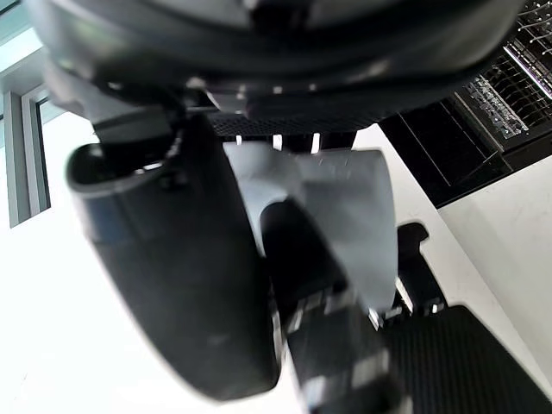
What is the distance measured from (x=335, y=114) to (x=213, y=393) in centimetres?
7.9

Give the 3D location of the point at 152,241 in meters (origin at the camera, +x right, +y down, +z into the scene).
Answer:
(-0.026, 0.007, 0.053)

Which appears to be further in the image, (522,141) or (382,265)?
(522,141)

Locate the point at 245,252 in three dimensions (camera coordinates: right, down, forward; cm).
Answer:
(-0.8, 1.0, 6.1)

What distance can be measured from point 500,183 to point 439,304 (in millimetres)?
218

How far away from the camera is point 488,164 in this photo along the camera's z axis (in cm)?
27.8

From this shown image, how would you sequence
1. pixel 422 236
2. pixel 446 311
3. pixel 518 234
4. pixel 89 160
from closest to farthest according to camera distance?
pixel 89 160
pixel 446 311
pixel 422 236
pixel 518 234

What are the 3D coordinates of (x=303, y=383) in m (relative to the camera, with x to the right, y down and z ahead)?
(0.006, 0.043, 0.065)

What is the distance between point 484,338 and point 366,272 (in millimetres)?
42

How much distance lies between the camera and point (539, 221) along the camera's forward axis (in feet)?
0.795

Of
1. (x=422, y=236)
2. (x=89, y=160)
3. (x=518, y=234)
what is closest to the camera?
(x=89, y=160)

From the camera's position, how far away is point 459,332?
0.087 metres

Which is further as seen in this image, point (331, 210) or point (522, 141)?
point (522, 141)

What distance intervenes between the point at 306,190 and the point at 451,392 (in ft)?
0.260

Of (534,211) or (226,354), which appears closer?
(226,354)

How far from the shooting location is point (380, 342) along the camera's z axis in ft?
0.208

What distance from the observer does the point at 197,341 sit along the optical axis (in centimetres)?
6.3

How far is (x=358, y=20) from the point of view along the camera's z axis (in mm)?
45

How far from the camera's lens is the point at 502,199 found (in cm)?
25.5

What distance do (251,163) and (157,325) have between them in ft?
0.208

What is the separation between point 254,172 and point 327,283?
0.053 metres

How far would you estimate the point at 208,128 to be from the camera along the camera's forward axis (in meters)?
0.056

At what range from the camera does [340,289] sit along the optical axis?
69 millimetres
